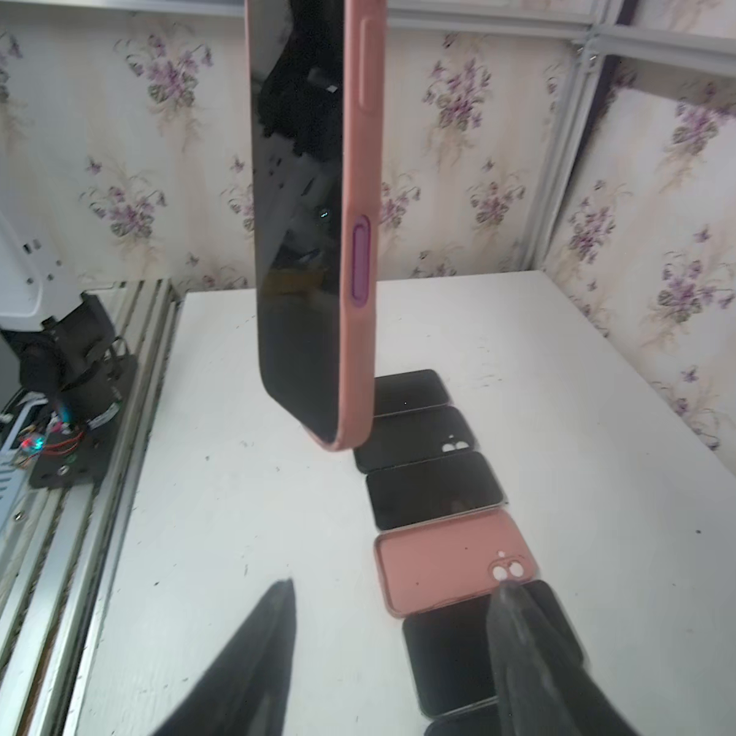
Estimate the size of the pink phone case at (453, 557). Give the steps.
Actual span ≈ 15.3 cm
Opposite edges: (380, 579), (522, 538)
Span in the image = √((522 − 380)² + (579 − 538)²) = 148 px
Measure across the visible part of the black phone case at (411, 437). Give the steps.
Actual span ≈ 6.5 cm
Opposite edges: (406, 412), (417, 461)
Span in the image = √((417 − 406)² + (461 − 412)²) = 50 px
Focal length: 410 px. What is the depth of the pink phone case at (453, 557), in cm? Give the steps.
Distance from the camera = focal length × actual span ÷ span in the image = 410 × 15.3 ÷ 148 = 42.4 cm
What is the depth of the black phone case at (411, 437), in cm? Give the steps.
Distance from the camera = focal length × actual span ÷ span in the image = 410 × 6.5 ÷ 50 = 53.3 cm
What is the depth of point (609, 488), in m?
0.492
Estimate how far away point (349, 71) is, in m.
0.092
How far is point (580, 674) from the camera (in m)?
0.067
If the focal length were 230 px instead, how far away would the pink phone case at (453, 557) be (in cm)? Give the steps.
Distance from the camera = focal length × actual span ÷ span in the image = 230 × 15.3 ÷ 148 = 23.8 cm
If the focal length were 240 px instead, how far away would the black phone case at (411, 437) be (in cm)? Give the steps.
Distance from the camera = focal length × actual span ÷ span in the image = 240 × 6.5 ÷ 50 = 31.2 cm
